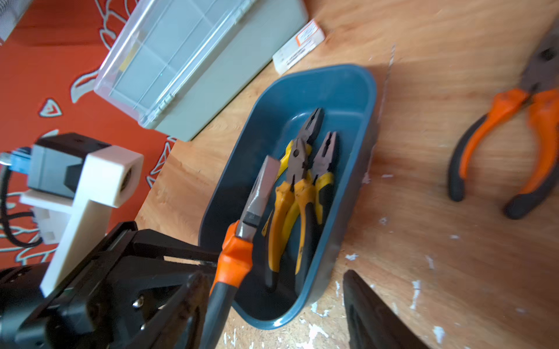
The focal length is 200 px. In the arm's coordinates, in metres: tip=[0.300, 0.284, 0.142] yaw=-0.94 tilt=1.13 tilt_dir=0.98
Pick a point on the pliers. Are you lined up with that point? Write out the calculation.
Pliers: pixel (235, 257)
Where the gripper would land if it went straight down: (353, 291)
Offset right in the picture ≈ -0.040 m
Offset up in the picture ≈ 0.016 m
Picture right, in the arm's axes = (cos(yaw), sin(yaw)) = (cos(-0.94), sin(-0.94)) = (0.590, -0.808)
Picture up, in the arm's axes = (-sin(yaw), cos(yaw)) = (0.808, 0.590)
Move = offset right * picture right + offset up * picture up = -0.040 * (0.590, -0.808) + 0.016 * (0.808, 0.590) = (-0.011, 0.042) m
Goal = tip + move = (0.300, 0.284) + (-0.011, 0.042) = (0.289, 0.326) m
Distance to move = sqrt((-0.011)^2 + 0.042^2) = 0.043 m
Lined up (within 0.02 m)? 0.043 >= 0.02, so no
